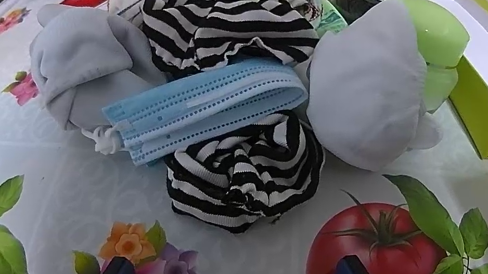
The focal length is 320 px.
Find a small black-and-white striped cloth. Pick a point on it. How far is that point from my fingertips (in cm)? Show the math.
Where the fingertips would meet: pixel (232, 261), depth ~ 13.1 cm
Small black-and-white striped cloth: pixel (240, 177), depth ~ 11.9 cm
Forward = object depth - fingertip depth = 11.9 - 13.1 = -1.2 cm
Right of the fingertips ~ 0.3 cm
Down from the fingertips ~ -3.5 cm
Distance = sqrt(forward**2 + right**2 + down**2) = sqrt((-1.2)**2 + 0.3**2 + (-3.5)**2) = 3.7 cm
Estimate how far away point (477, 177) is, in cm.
14.6
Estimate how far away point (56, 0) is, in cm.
29.1
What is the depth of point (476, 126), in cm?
15.6
